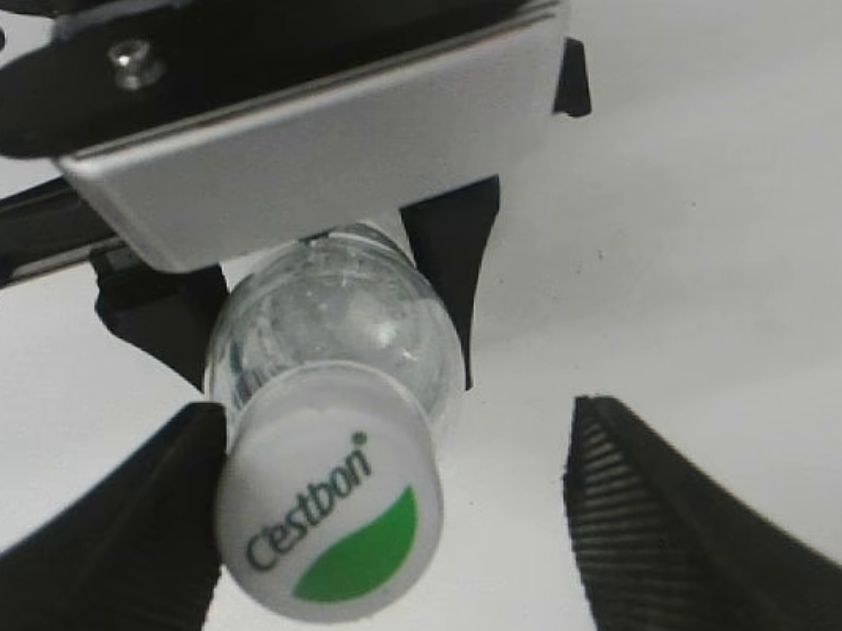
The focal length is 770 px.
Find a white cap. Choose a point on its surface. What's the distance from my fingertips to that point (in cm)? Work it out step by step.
Where the fingertips would meet: at (403, 457), depth ≈ 12.1 cm
White cap: at (331, 509), depth ≈ 9.6 cm
Ahead = object depth − fingertip depth = 9.6 − 12.1 = -2.5 cm
Right of the fingertips ≈ -0.9 cm
Down from the fingertips ≈ 0.1 cm
Straight-line distance = √(ahead² + right² + down²) = √((-2.5)² + (-0.9)² + 0.1²) = 2.7 cm
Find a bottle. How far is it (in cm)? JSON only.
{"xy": [337, 372], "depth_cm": 10.8}
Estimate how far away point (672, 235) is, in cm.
27.8
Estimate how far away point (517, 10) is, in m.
0.097
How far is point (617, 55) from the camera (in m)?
0.268
